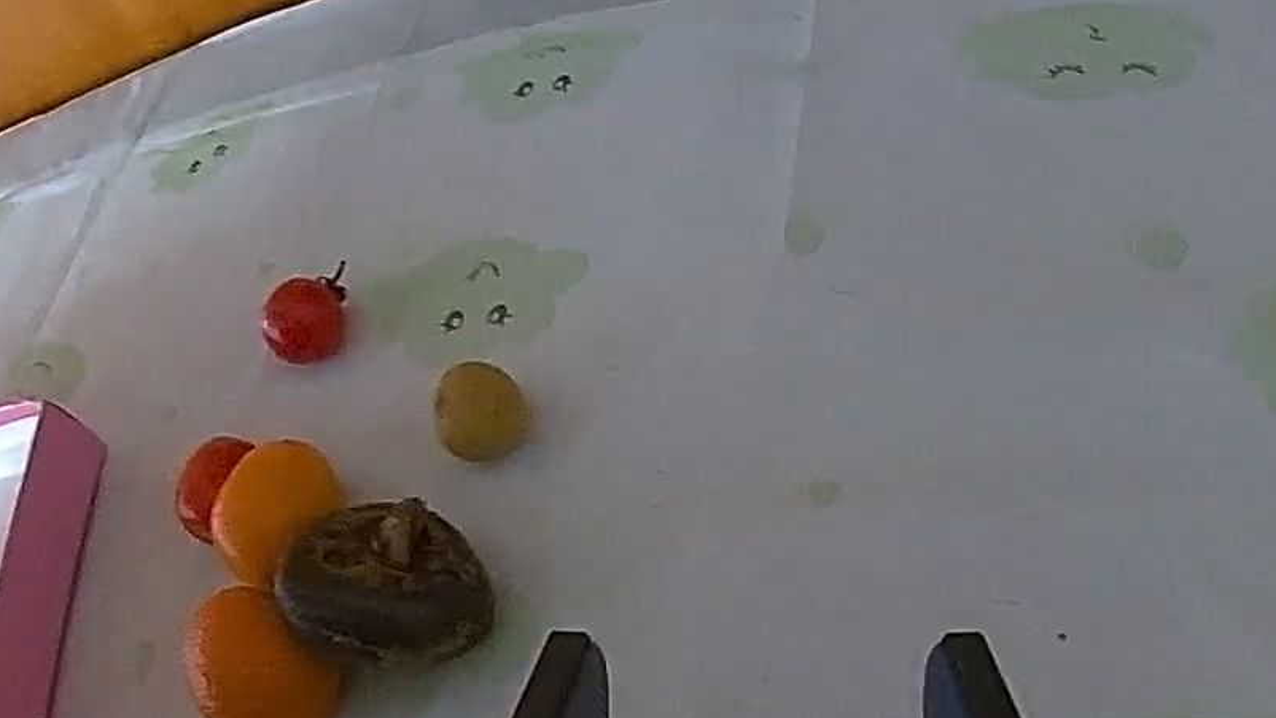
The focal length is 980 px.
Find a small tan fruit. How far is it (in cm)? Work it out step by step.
Position in the image: (479, 409)
Edge pixels: (482, 362), (482, 462)
Span in pixels = 462 - 362 = 100 px
True span ~ 2.5 cm
Distance from the camera = focal length * true span / span in pixels = 980 * 2.5 / 100 = 24.5 cm
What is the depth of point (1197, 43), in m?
0.253
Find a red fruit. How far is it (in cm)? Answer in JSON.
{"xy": [196, 489], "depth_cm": 23.7}
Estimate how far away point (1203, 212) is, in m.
0.225
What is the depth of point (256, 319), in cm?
29.4
